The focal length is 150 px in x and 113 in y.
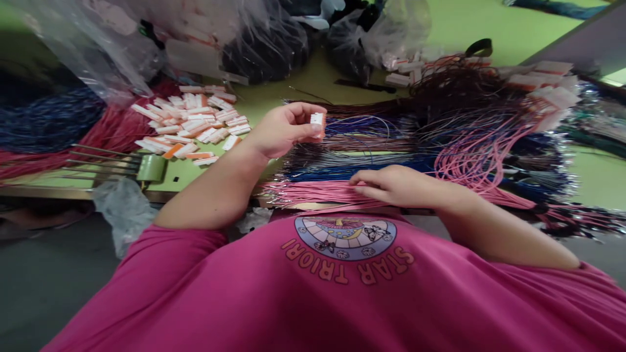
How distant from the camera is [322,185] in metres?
0.296

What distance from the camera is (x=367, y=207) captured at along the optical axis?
292mm

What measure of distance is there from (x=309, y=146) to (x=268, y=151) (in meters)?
0.121

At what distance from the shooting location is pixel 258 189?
0.296 metres

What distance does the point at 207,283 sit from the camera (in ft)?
0.507

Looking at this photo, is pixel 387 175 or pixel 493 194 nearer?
pixel 387 175

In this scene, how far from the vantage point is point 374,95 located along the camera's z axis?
36.6 cm

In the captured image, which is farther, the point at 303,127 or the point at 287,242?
the point at 303,127

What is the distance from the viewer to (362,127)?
33.8 cm

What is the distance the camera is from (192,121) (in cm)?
30.3

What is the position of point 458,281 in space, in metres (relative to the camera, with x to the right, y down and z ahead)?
(0.129, 0.126, 0.139)

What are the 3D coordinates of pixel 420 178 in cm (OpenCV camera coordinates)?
(12.8, 0.3, 18.7)

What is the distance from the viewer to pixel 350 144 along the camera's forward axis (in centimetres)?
32.7

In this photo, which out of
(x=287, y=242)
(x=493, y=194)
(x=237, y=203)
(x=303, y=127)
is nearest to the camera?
(x=287, y=242)

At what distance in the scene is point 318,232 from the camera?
0.195 metres

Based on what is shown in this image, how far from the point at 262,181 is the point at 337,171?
15.1 cm

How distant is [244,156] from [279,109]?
0.321ft

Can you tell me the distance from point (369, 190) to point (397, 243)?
0.089 metres

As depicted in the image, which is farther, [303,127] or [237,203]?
[237,203]

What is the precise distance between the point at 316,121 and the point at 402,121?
213 mm

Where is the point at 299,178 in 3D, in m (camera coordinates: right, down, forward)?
(-0.032, 0.004, 0.295)

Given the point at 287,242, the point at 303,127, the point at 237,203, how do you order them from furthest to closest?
the point at 237,203, the point at 303,127, the point at 287,242

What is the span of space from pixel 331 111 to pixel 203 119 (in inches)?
10.50
